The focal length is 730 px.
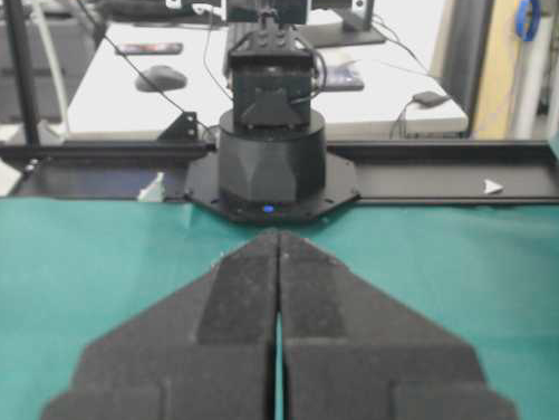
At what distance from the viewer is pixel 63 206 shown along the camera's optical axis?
31.69 inches

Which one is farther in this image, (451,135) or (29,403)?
(451,135)

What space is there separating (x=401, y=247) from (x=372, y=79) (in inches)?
23.55

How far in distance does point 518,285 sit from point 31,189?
0.550m

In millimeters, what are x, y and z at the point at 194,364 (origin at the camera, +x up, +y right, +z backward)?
(-19, -11, -90)

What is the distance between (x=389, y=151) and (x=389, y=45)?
1.975 feet

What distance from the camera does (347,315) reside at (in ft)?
0.348

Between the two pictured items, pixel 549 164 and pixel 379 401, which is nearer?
pixel 379 401

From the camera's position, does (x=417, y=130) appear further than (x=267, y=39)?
Yes

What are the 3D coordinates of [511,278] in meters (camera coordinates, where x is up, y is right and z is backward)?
(-0.066, 0.224, -0.698)

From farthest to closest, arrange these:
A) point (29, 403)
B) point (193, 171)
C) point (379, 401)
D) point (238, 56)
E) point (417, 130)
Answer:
point (417, 130)
point (193, 171)
point (238, 56)
point (29, 403)
point (379, 401)

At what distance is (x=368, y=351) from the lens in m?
0.094

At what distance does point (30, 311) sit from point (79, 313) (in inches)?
1.72

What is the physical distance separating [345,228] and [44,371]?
35.3 centimetres

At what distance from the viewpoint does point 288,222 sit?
0.774 m

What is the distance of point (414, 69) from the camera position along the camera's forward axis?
133.9cm

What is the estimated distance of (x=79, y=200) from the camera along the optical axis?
82.0 centimetres

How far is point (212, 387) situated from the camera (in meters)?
0.085

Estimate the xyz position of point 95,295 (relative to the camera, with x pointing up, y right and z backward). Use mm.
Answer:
(-77, -167, -654)

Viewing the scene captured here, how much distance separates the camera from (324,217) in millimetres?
795

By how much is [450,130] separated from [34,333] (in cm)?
74.9

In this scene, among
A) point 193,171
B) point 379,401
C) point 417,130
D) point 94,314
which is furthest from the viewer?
point 417,130

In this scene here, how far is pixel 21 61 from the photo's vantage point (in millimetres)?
904
